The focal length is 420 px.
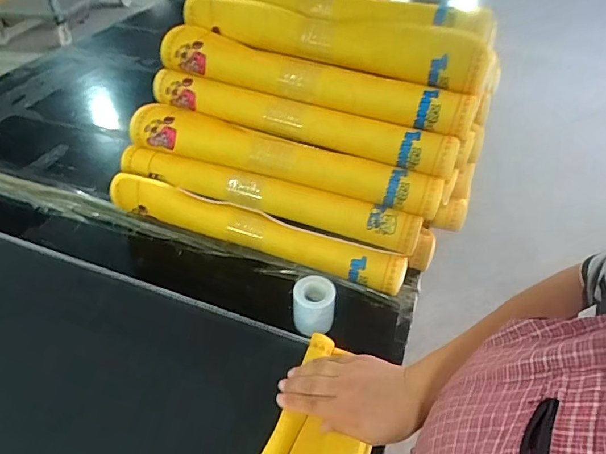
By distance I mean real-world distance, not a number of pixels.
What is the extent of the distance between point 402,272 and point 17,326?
57.8 cm

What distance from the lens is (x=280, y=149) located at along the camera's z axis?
0.671 metres

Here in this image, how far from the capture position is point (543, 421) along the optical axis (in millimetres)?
211

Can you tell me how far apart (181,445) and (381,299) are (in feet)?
1.104

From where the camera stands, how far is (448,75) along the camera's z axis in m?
0.608

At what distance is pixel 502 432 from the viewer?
0.738 ft

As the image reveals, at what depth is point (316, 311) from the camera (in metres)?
0.553

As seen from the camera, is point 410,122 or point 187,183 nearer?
point 410,122

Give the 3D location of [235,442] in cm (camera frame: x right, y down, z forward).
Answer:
(-8.0, 25.6, 50.0)

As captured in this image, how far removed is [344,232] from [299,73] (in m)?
0.270

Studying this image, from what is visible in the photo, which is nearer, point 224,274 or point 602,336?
point 602,336

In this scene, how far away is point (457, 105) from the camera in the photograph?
0.586 meters

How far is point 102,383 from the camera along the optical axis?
53.1cm

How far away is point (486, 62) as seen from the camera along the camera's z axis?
59.4cm

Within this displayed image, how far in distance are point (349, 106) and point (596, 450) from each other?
55.7cm

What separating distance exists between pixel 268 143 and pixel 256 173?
0.172 ft

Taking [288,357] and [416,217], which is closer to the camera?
[288,357]

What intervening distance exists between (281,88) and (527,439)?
1.966 feet

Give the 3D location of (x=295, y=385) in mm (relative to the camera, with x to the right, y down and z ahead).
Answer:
(-8, 185, 493)

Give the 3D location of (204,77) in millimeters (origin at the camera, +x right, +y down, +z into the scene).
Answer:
(-169, -257, 726)

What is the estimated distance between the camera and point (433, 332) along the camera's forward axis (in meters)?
1.699

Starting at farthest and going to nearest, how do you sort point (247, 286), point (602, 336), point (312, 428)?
point (247, 286) → point (312, 428) → point (602, 336)

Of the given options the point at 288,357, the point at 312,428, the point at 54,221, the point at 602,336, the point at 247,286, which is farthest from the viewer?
the point at 54,221
